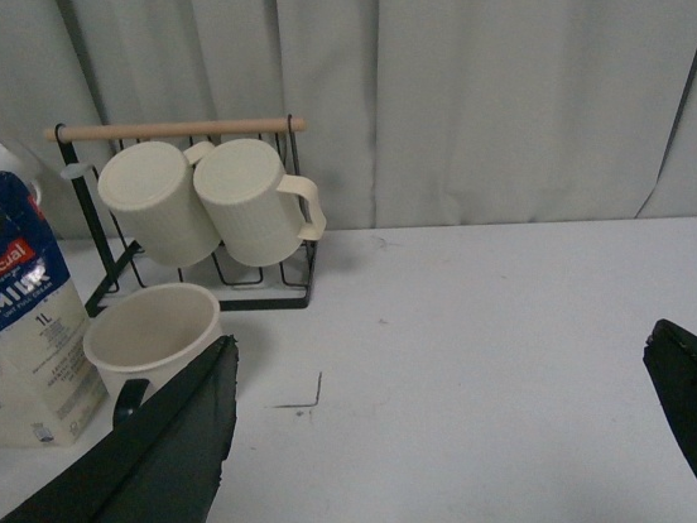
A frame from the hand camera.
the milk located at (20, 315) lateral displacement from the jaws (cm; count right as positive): -24.8
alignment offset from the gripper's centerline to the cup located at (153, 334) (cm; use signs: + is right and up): -19.7, -21.5
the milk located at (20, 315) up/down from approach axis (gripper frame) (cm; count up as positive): -14.8
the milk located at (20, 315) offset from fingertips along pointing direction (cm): 18.1
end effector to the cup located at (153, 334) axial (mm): 237
